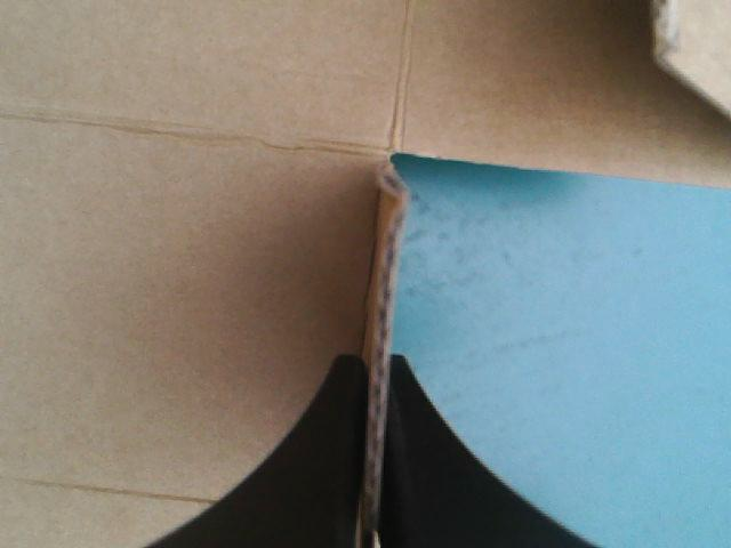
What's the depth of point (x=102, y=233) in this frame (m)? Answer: 0.166 meters
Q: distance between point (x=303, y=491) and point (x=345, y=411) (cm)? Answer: 2.3 centimeters
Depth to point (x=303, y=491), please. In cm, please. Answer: 7.1 centimeters
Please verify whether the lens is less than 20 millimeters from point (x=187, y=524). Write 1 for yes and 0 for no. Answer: 0
